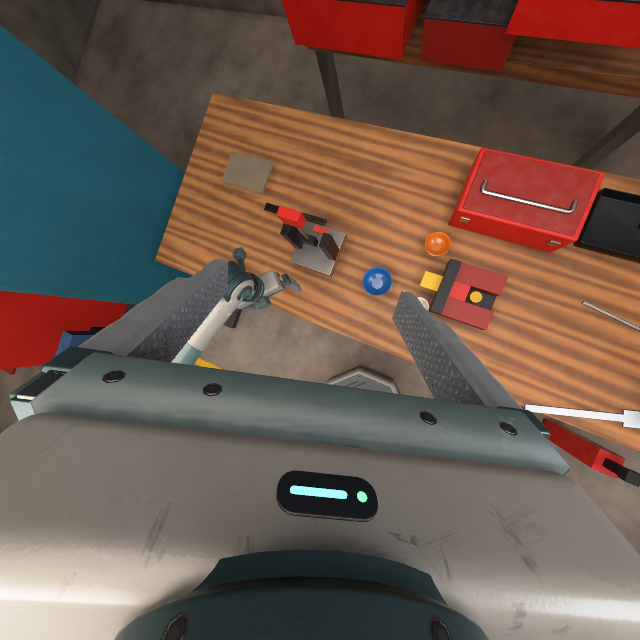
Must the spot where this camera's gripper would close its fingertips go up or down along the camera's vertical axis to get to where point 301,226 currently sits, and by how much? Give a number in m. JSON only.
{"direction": "up", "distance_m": 0.254}

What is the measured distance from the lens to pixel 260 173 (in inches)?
47.71

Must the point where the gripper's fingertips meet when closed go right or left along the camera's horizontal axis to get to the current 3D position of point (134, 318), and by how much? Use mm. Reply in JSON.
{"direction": "left", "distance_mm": 71}

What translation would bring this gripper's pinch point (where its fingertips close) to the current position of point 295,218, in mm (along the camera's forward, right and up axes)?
(561, -65, 263)

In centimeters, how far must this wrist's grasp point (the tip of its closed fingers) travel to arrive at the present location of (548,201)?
101.3

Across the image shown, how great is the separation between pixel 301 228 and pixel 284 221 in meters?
0.054

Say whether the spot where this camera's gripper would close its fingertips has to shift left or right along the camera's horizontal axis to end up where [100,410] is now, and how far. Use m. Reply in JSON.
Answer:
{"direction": "left", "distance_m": 0.043}

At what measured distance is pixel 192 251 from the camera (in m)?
1.295

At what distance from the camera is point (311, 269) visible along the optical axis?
1120 mm

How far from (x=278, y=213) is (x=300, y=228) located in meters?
0.107

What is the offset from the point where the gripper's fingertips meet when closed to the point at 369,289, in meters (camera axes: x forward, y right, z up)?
(0.875, 0.200, 0.099)

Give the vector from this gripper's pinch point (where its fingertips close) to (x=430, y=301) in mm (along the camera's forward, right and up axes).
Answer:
(839, 427, 49)

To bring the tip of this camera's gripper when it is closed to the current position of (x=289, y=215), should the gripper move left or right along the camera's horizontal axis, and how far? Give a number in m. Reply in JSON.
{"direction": "left", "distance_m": 0.082}

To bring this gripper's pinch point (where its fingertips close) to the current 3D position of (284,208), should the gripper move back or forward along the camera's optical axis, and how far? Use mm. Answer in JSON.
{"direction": "forward", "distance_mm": 570}

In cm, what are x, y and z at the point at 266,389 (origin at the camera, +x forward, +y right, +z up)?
(7.4, -1.4, -1.9)

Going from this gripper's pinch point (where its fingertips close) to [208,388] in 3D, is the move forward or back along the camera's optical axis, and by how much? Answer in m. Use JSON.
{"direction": "back", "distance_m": 0.137}

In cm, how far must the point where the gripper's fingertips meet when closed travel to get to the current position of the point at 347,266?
94.5

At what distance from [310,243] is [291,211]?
0.742 ft

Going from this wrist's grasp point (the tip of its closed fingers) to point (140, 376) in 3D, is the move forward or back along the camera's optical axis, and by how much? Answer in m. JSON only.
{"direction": "back", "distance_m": 0.137}

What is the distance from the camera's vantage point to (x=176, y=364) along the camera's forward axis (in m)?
0.076
